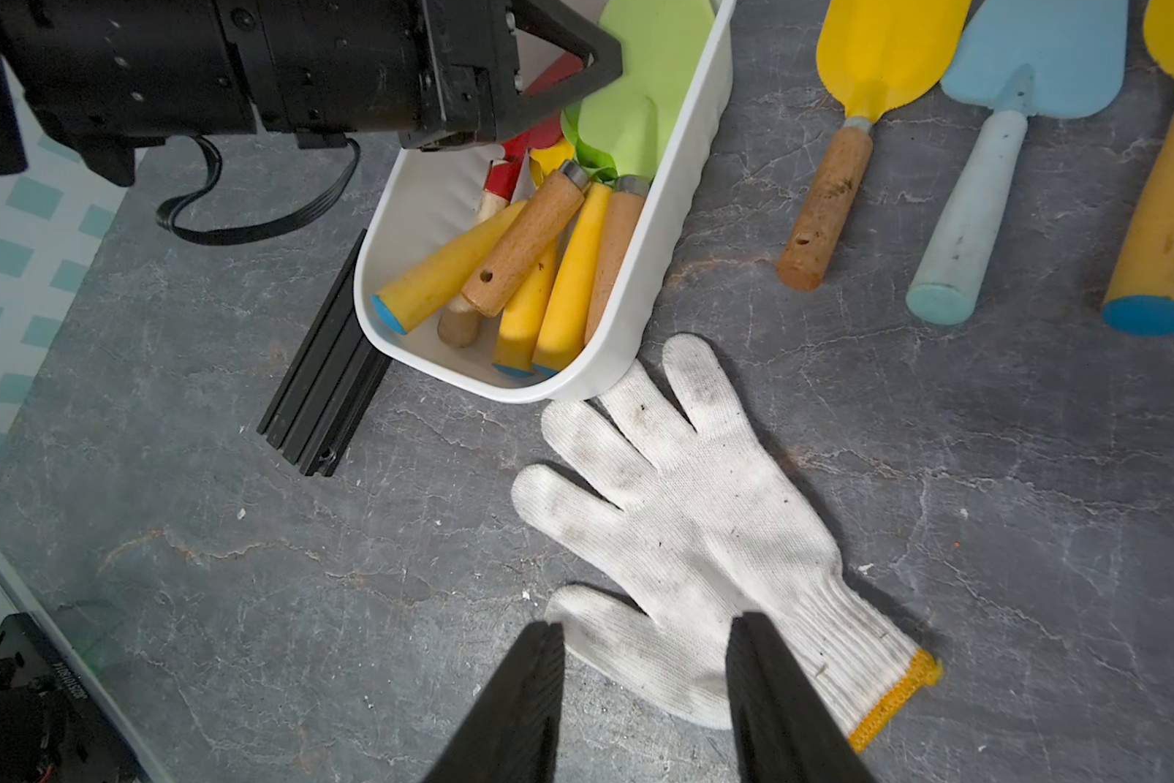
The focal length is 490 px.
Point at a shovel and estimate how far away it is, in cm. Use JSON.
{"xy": [1038, 61], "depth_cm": 23.8}
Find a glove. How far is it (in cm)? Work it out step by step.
Position in the image: (707, 534)
Endpoints: (586, 663), (808, 503)
Span in pixels = sqrt((808 - 586)^2 + (663 - 503)^2) = 274 px
Actual span ≈ 13.0 cm
Depth = focal length * actual span / span in pixels = 490 * 13.0 / 274 = 23.2 cm
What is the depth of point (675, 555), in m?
0.241
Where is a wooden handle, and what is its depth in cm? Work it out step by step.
Position in the image: (819, 226)
Endpoints: (793, 288), (861, 119)
Span in pixels = sqrt((861 - 793)^2 + (288 - 119)^2) = 182 px
Actual span ≈ 9.0 cm
Depth = focal length * actual span / span in pixels = 490 * 9.0 / 182 = 24.2 cm
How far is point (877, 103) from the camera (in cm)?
26.0
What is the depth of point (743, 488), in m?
0.241
